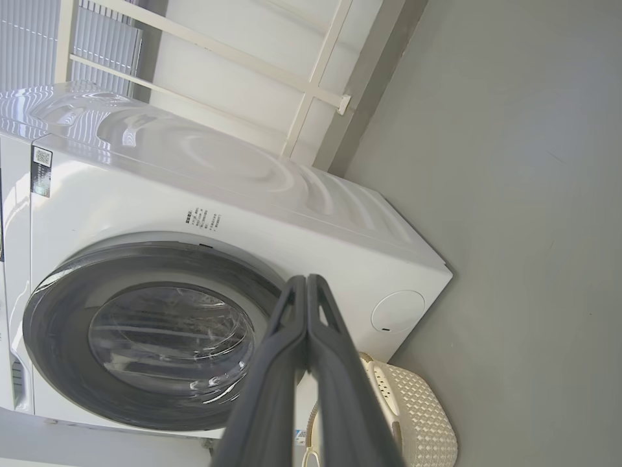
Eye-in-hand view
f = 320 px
A string stretched from the surface at (162, 202) to the surface at (606, 413) would measure 22.6 inches.
The actual distance between the surface at (351, 63) and the surface at (598, 266) is close to 39.8 inches.
The straight-line distance between the surface at (620, 315) and the surface at (280, 248) is 16.3 inches.
The surface at (598, 266) appears at a camera distance of 15.3 inches.
Measured from the camera, the surface at (162, 202) is 16.6 inches away.
Comparing how far the surface at (445, 272) and the surface at (280, 248) are from the camera, the nearer is the surface at (280, 248).
Relative to the camera, the surface at (620, 315) sits at a depth of 14.1 inches.
Seen from the camera, the surface at (606, 413) lies at a depth of 13.4 inches.
